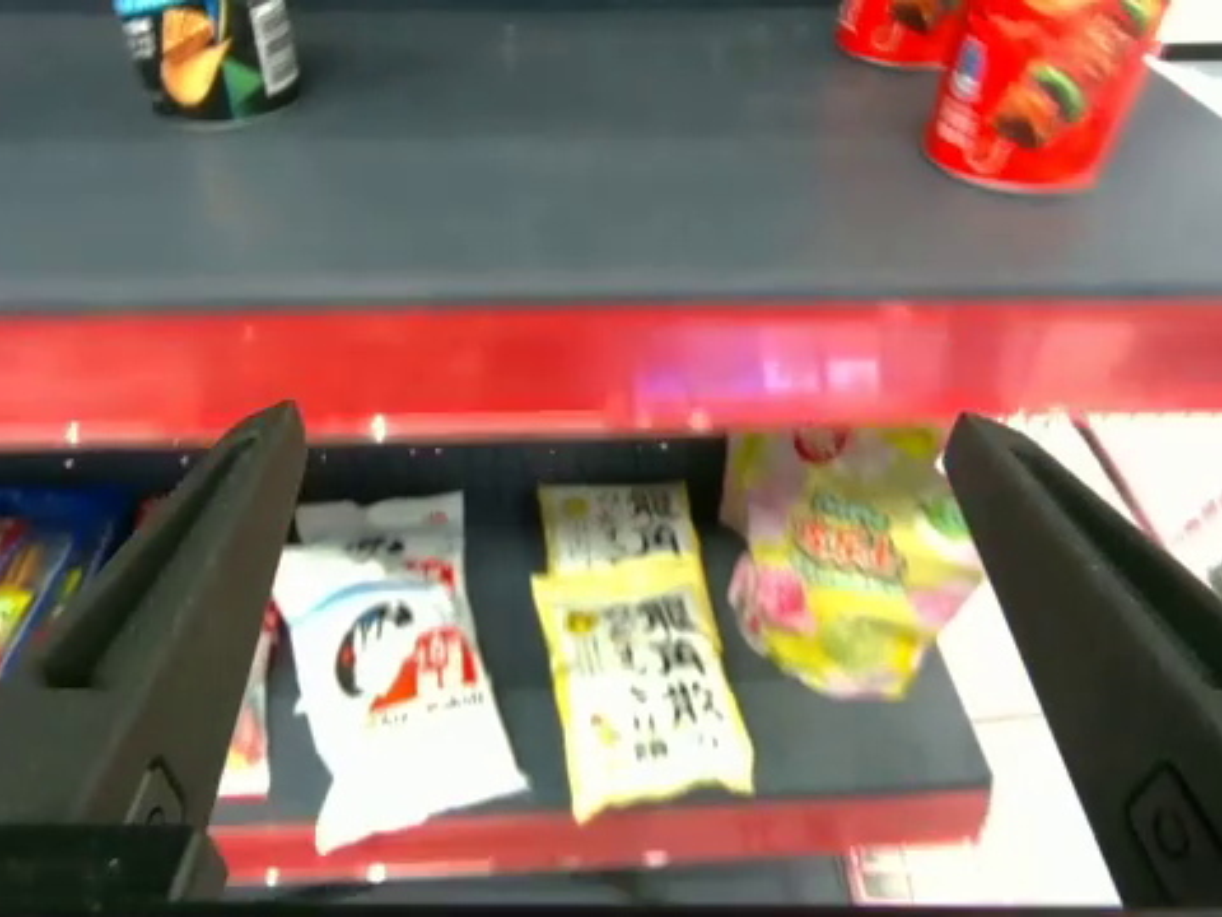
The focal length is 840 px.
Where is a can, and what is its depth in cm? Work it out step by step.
Position in the image: (1042, 80)
Endpoints: (956, 56), (1129, 110)
Span in pixels = √((1129 - 956)² + (110 - 56)²) = 181 px
Actual span ≈ 6.5 cm
Depth = focal length × actual span / span in pixels = 840 × 6.5 / 181 = 30.2 cm
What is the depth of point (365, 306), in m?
0.258
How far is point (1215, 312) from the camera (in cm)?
27.6
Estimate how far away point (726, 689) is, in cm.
60.2
